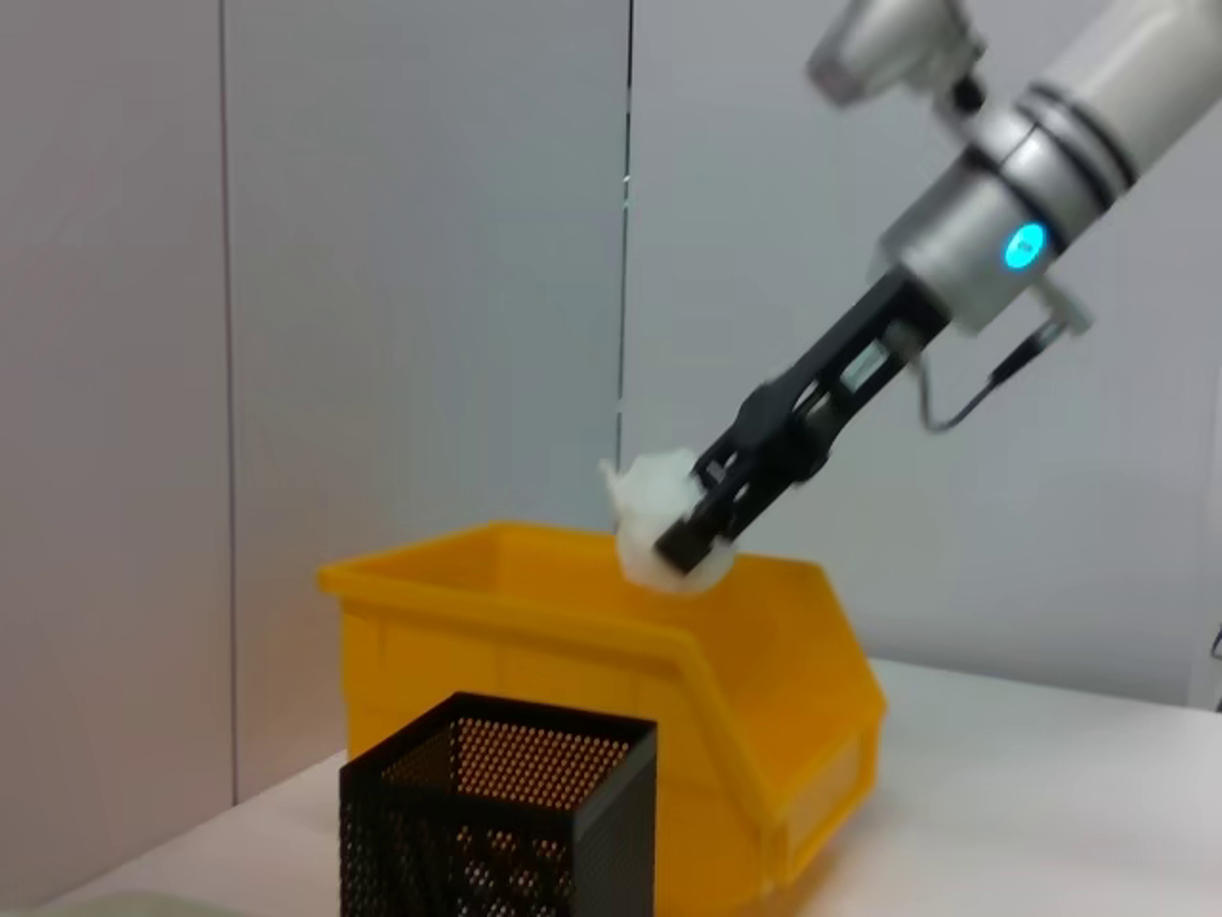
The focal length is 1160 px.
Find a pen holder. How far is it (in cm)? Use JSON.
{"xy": [499, 812], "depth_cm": 31.0}
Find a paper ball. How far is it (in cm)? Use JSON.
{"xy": [650, 505], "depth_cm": 48.9}
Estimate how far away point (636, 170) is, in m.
0.876
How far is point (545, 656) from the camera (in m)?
0.463
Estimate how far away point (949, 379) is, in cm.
79.9
